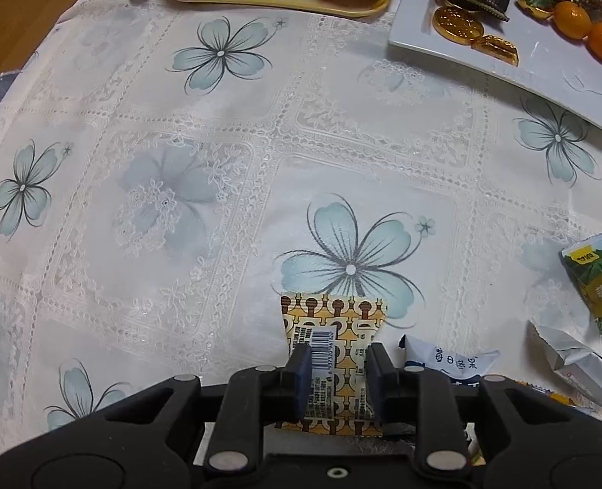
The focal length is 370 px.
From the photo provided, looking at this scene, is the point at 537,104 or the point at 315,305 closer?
the point at 315,305

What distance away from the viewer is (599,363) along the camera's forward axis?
5.76 inches

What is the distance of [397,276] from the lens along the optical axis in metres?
0.197

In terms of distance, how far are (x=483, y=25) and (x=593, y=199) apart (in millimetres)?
169

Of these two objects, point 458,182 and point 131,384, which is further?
point 458,182

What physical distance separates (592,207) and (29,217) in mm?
406

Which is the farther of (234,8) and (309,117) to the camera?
(234,8)

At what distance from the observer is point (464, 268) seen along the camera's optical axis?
0.196m

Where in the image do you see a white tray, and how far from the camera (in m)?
(583, 87), 0.227 m

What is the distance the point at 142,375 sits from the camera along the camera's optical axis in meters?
0.187

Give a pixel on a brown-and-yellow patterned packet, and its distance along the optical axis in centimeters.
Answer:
(331, 320), 17.0 centimeters

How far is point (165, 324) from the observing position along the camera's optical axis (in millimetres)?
195

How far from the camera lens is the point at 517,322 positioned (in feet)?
0.608

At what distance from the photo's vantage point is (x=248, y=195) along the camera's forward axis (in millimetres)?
213

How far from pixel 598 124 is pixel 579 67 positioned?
85mm

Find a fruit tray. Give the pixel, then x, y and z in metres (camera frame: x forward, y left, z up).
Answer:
(286, 3), at (0.249, 0.016, 0.191)

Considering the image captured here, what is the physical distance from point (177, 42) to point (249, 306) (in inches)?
8.43

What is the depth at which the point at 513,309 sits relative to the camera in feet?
0.616

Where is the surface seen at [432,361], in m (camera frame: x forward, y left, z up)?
(0.157, -0.060, -0.054)

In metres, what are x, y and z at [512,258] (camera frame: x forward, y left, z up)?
(0.196, -0.126, -0.007)
